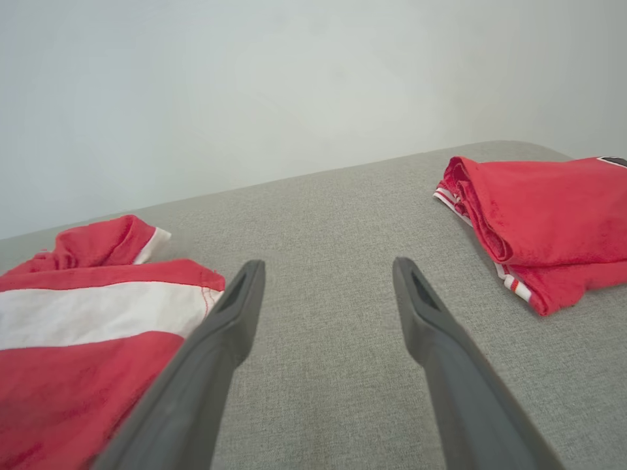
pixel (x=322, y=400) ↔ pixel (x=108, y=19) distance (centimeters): 65.6
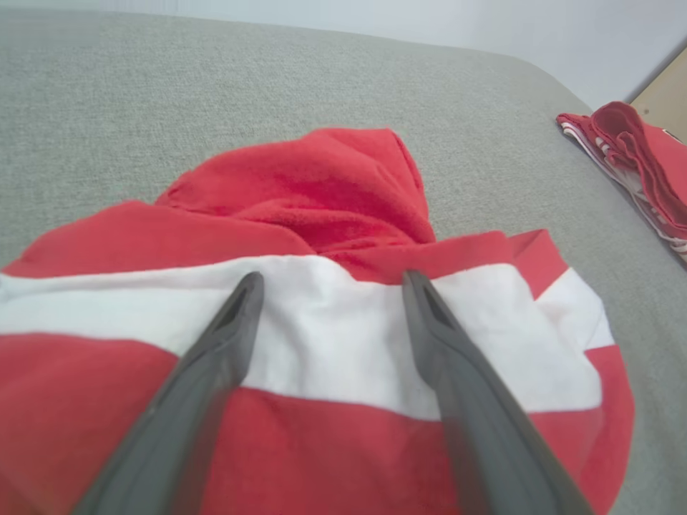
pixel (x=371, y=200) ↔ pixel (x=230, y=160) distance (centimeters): 5.0
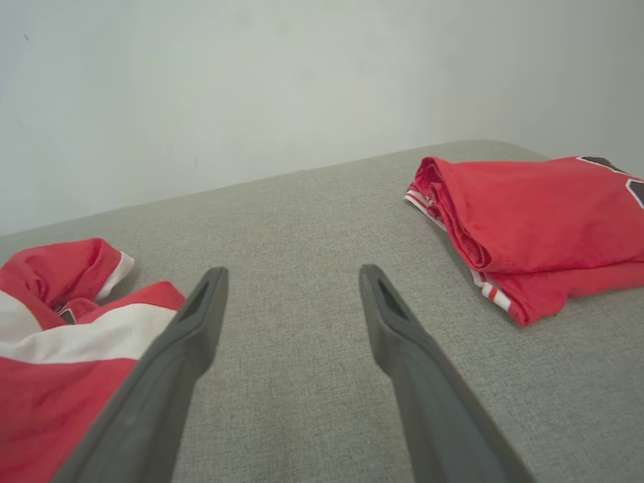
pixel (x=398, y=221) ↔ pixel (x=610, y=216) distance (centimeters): 14.8
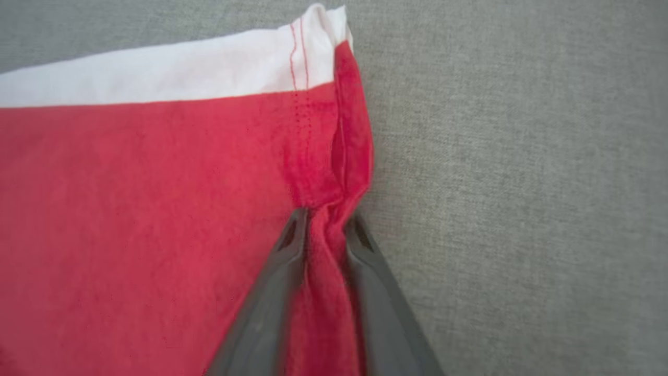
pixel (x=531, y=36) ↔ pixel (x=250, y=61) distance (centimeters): 11.6
